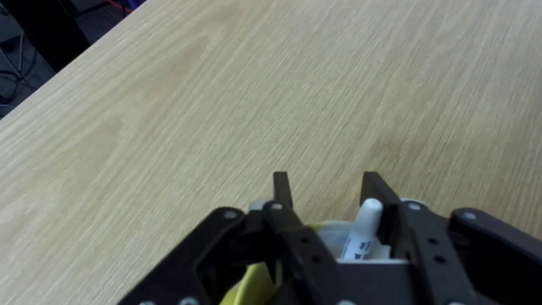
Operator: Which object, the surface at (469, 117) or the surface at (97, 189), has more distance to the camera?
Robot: The surface at (469, 117)
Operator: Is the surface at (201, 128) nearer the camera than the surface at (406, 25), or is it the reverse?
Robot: The surface at (201, 128)
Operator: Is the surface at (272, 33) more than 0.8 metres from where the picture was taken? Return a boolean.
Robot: False
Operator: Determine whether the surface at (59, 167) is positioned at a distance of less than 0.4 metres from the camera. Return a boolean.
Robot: True
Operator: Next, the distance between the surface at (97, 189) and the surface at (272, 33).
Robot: 0.228 metres
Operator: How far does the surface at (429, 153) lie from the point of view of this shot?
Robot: 0.282 metres
